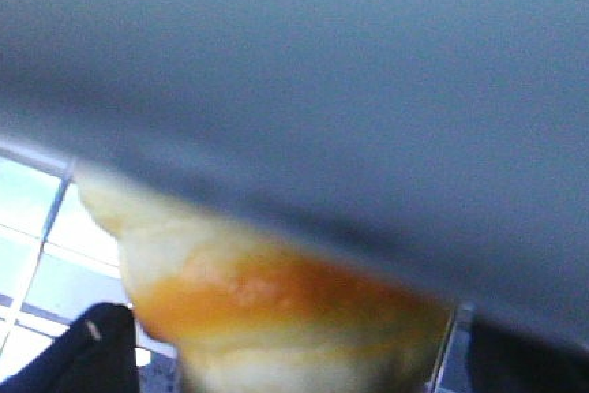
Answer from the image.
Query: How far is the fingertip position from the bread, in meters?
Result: That's about 0.024 m.
